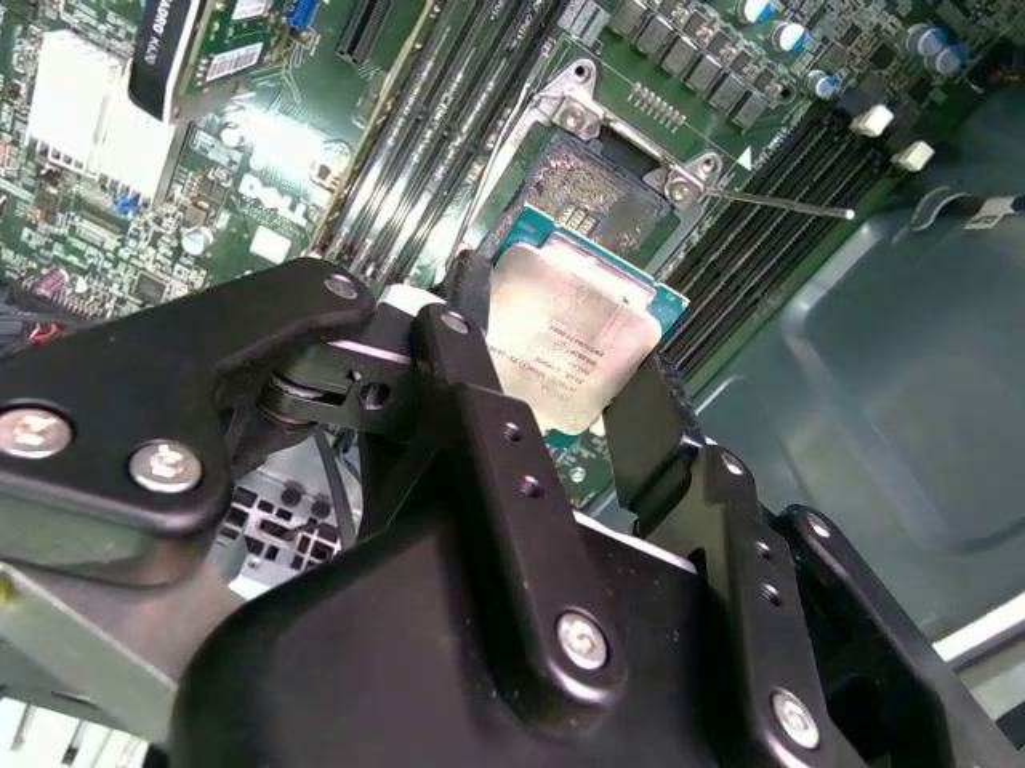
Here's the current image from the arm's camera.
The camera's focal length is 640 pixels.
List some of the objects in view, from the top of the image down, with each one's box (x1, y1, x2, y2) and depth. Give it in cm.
1. green motherboard: [0, 0, 1025, 318]; 22.3 cm
2. metal CPU socket: [480, 133, 673, 258]; 23.2 cm
3. metal CPU socket: [488, 234, 661, 435]; 15.0 cm

